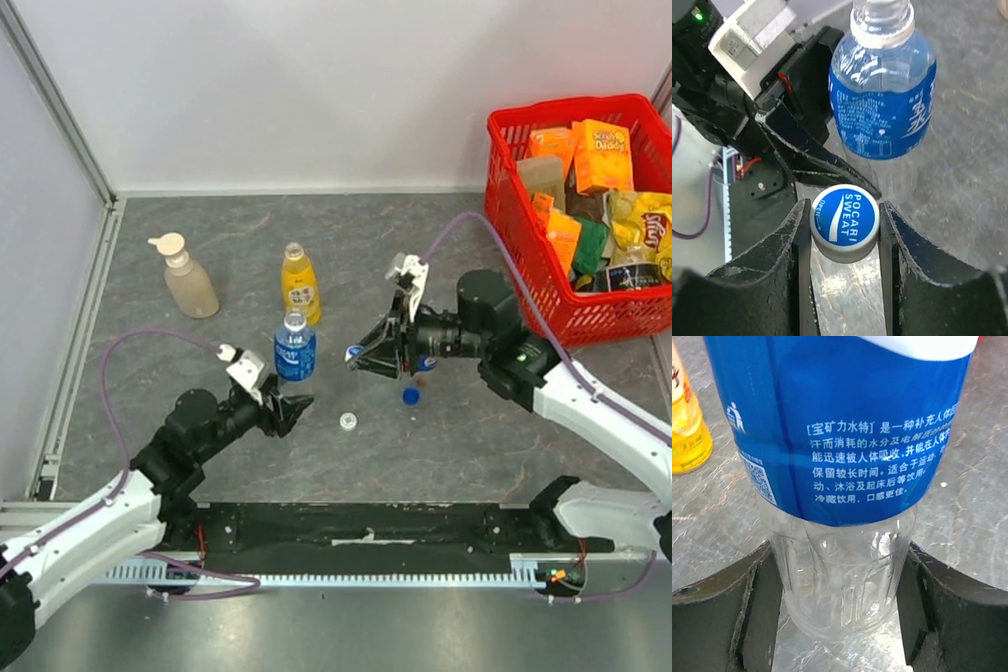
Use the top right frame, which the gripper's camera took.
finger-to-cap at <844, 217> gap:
1 inch
